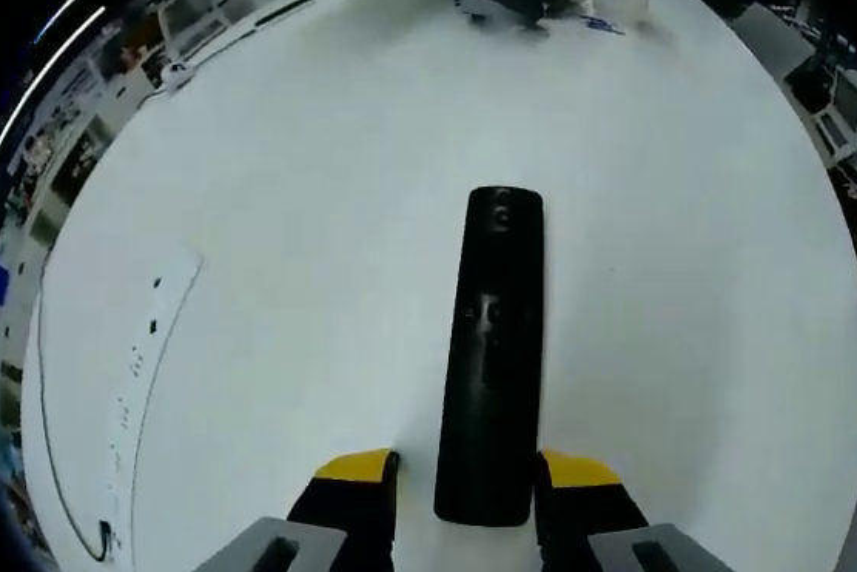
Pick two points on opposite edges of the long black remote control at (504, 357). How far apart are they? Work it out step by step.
Real size ≈ 3.9 cm
Edge pixels: (450, 352), (542, 361)
Size in the image = √((542 - 450)² + (361 - 352)²) = 92 px
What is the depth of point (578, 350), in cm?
14.4
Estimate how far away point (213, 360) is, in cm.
14.1
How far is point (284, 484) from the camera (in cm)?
11.9
